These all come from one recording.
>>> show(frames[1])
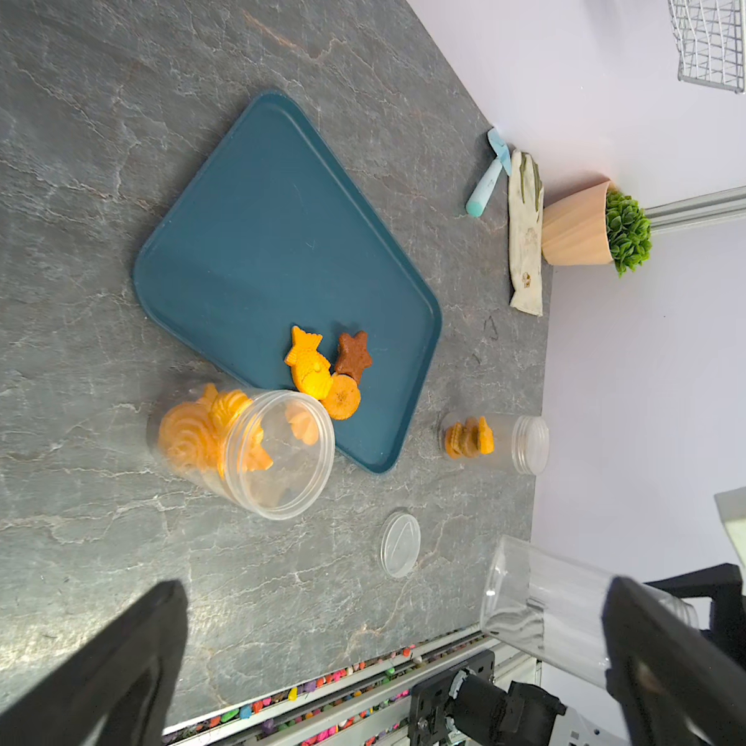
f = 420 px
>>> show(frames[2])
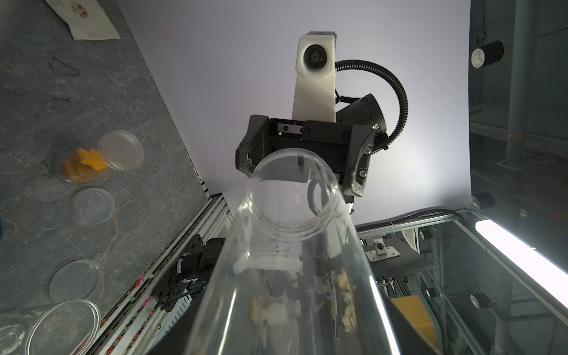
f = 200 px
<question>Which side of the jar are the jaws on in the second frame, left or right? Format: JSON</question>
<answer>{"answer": "right"}</answer>
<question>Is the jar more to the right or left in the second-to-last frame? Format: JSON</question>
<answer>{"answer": "right"}</answer>
